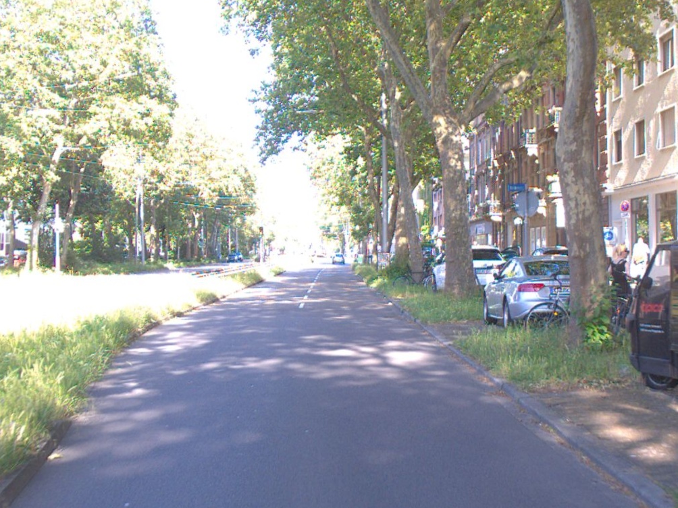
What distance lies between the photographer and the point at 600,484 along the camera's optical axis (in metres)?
7.14

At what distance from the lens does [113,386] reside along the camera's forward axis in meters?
12.3

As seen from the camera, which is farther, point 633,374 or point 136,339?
point 136,339

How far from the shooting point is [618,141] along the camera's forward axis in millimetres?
51861

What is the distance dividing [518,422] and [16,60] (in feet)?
191

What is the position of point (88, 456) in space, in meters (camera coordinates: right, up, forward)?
(-1.83, -1.41, 8.00)

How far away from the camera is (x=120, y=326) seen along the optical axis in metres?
18.3

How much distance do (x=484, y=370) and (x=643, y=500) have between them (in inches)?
290

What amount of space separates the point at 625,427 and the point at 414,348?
342 inches

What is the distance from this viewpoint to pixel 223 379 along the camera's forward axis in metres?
13.0

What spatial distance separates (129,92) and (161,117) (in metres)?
2.96

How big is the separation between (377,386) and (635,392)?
298cm

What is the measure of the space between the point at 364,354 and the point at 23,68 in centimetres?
5375

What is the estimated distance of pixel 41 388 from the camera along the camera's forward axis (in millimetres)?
9278

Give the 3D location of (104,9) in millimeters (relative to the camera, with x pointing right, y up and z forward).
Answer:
(-14143, 14048, 65836)

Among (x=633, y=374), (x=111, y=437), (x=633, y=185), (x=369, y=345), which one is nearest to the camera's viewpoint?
(x=111, y=437)

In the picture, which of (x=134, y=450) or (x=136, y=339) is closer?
(x=134, y=450)

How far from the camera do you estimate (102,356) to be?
1379 centimetres

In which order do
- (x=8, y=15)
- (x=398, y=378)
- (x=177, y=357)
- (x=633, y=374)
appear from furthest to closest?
1. (x=8, y=15)
2. (x=177, y=357)
3. (x=398, y=378)
4. (x=633, y=374)

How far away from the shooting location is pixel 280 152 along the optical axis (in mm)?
65642

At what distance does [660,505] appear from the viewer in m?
6.52

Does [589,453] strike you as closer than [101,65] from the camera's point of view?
Yes

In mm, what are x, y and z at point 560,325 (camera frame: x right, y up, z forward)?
(2946, -910, 14492)
